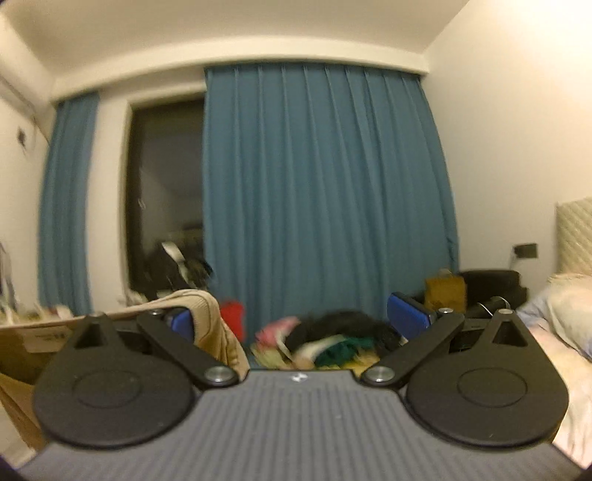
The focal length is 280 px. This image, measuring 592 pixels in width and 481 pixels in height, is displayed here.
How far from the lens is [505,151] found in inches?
50.61

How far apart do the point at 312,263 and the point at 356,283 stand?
0.31m

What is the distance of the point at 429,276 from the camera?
1.74 meters

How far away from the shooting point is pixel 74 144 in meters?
1.61

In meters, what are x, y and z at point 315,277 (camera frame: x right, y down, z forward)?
(0.083, 0.277, 1.652)

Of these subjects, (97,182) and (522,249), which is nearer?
(522,249)

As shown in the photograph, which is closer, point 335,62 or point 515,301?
point 515,301

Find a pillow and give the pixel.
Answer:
(570, 303)

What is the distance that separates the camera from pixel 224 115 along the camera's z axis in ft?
5.58

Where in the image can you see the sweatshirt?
(211, 315)

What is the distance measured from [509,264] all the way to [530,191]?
48.5 cm

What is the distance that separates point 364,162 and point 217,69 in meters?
1.29

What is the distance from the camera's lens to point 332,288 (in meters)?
1.65

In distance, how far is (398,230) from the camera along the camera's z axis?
1.73 m

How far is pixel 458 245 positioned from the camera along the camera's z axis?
1.77 meters

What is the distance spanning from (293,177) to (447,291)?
1221 mm

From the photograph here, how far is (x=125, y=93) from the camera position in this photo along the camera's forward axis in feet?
5.75

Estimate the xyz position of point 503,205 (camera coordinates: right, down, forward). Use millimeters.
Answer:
(1267, -164, 1381)
